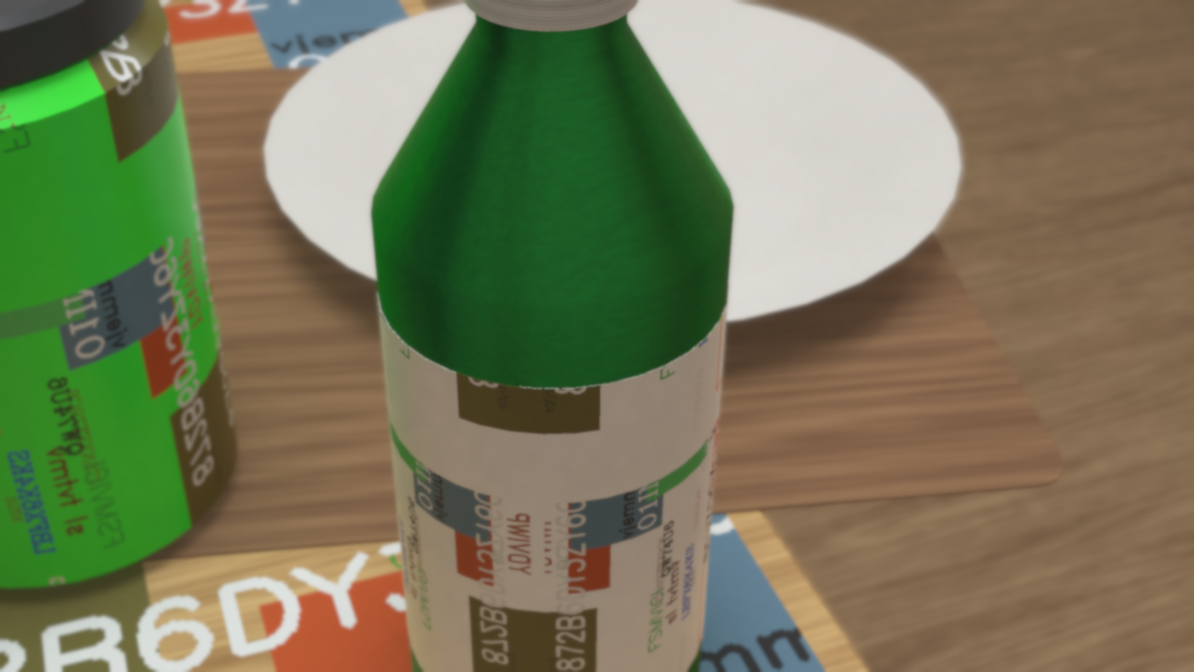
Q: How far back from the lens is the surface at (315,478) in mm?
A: 402 mm.
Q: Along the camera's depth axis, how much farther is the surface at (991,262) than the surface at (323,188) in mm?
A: 1220 mm.
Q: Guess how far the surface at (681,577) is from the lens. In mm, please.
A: 309 mm.
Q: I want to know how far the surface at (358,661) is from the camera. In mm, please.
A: 353 mm.
